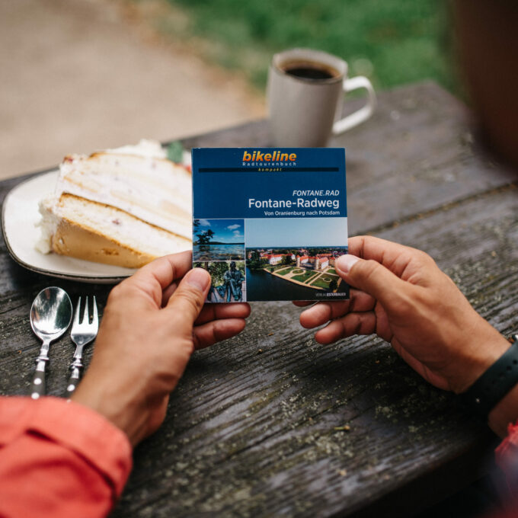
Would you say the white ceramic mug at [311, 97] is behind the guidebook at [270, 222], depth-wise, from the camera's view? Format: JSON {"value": true}
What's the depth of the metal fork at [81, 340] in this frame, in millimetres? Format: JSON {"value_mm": 577}
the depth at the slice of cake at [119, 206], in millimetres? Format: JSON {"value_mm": 666}
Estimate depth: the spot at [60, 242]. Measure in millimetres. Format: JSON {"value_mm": 629}
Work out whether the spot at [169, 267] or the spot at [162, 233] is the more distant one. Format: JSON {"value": "spot at [162, 233]"}
